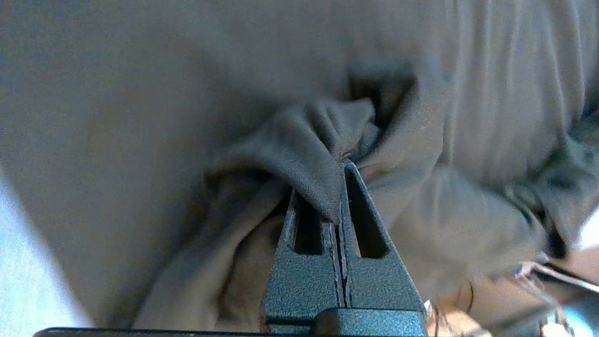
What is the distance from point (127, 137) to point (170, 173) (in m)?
0.023

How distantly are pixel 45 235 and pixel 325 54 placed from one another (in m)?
0.148

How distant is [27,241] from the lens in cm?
12.5

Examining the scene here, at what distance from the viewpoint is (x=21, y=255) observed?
0.416 feet

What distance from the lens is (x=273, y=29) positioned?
5.31 inches

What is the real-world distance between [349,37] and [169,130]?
9.6 cm

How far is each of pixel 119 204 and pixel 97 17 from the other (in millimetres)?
74

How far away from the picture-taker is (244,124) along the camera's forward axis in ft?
0.463

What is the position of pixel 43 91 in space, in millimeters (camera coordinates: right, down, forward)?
(-92, -29, 108)

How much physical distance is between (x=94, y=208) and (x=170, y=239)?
3.4 cm

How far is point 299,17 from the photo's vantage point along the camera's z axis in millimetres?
138

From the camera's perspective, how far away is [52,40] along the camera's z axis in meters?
0.105

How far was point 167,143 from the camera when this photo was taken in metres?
0.132

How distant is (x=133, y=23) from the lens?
112mm

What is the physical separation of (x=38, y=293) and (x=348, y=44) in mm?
182

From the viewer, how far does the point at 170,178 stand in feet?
0.447

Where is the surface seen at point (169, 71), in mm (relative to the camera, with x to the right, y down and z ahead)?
(-53, -41, 122)

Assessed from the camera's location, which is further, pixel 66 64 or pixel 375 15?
pixel 375 15

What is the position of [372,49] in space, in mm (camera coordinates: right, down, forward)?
(37, -64, 158)
